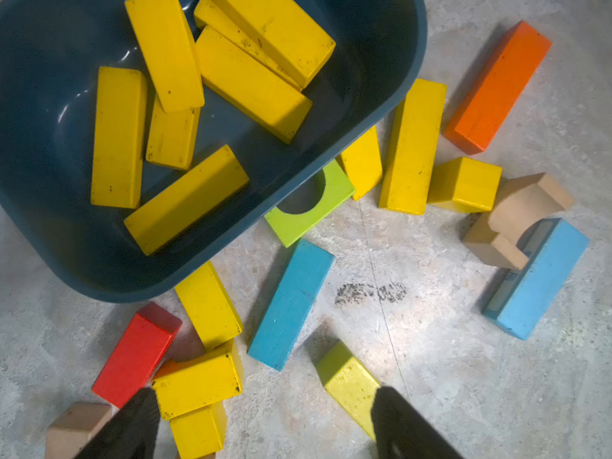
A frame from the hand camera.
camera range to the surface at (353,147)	19 centimeters.
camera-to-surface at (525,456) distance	25 centimeters.
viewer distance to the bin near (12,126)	15 centimeters.
